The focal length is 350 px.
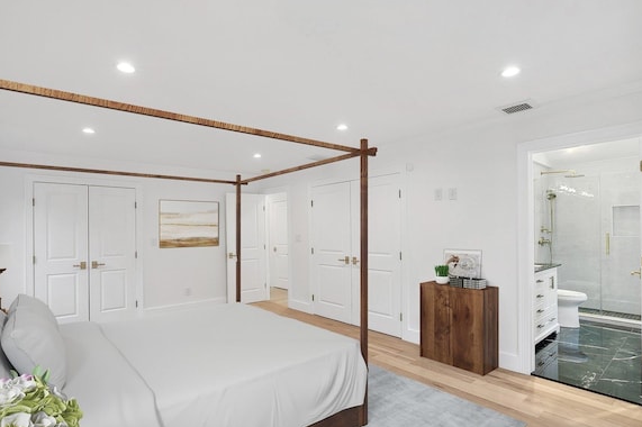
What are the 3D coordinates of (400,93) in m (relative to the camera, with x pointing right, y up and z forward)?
(0.62, 0.93, 2.77)

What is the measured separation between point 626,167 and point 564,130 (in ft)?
11.1

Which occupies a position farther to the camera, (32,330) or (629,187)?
(629,187)

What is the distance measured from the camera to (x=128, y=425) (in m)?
1.34

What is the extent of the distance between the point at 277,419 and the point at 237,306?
166 cm

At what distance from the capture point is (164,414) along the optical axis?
145 cm

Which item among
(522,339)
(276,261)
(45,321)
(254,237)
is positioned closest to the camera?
(45,321)

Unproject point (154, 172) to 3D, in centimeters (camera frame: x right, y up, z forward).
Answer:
(-263, 65, 541)

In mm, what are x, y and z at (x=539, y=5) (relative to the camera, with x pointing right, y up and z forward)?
(1016, 974, 1698)

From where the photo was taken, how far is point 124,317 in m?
5.06

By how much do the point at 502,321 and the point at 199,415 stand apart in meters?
3.00

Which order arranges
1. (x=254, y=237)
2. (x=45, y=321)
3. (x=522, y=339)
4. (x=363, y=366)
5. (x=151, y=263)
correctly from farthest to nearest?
(x=254, y=237), (x=151, y=263), (x=522, y=339), (x=363, y=366), (x=45, y=321)

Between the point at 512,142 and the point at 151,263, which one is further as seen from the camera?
the point at 151,263

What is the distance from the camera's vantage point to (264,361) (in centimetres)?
196

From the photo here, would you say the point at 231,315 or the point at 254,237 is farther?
the point at 254,237

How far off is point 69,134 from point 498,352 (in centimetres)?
493

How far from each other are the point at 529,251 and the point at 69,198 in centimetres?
555

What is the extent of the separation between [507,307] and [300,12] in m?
3.17

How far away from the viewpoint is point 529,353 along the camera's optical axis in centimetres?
329

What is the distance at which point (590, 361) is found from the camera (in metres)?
3.58

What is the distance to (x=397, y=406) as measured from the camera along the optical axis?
8.65ft

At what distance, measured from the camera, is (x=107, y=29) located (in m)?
1.76

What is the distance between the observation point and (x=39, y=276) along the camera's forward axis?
14.4ft
